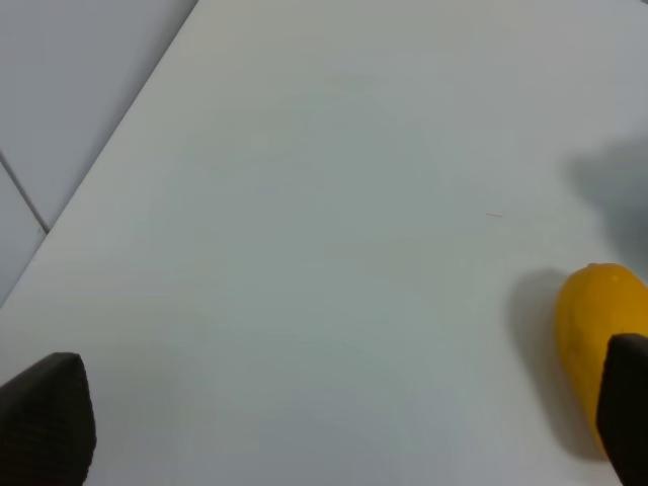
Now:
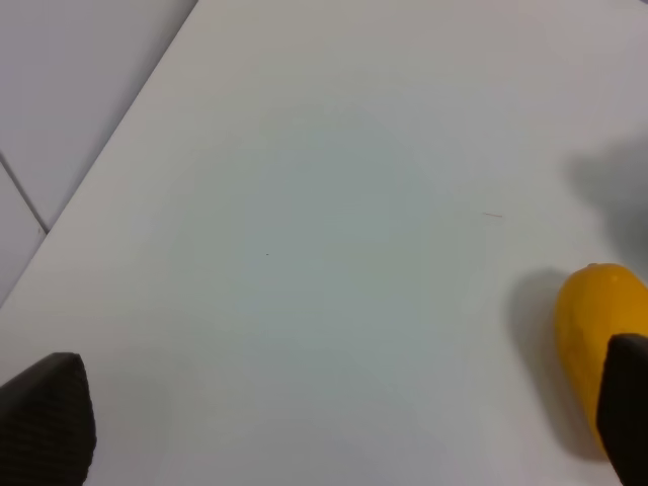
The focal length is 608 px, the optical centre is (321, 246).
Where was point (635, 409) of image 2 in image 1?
on the gripper
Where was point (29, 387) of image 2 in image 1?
on the gripper
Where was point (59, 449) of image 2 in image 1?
on the gripper
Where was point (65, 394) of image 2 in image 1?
on the gripper
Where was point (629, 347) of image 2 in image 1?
on the gripper
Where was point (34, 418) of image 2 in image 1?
on the gripper
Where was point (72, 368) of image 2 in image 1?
on the gripper
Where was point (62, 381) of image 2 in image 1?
on the gripper
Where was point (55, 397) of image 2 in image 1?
on the gripper
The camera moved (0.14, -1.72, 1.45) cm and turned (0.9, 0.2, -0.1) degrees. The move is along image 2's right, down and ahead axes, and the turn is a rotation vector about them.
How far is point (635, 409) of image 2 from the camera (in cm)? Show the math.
Same point in image 1: it moves with the camera, so can't triangulate
Depth ≈ 11.0 cm
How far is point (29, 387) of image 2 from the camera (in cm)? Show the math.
Same point in image 1: it moves with the camera, so can't triangulate
Depth ≈ 9.9 cm
